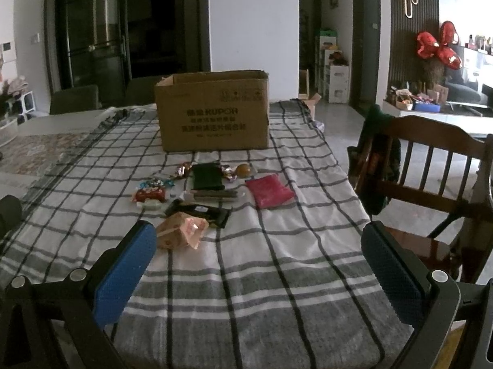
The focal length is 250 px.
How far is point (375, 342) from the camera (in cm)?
15.3
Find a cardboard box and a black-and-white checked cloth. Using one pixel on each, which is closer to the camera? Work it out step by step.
Cardboard box: pixel (206, 111), depth ≈ 47.9 cm
Black-and-white checked cloth: pixel (279, 299), depth ≈ 21.0 cm
Compare the depths: 21.0 < 47.9
Closer to the camera: black-and-white checked cloth
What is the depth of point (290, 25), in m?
1.480
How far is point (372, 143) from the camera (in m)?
0.564
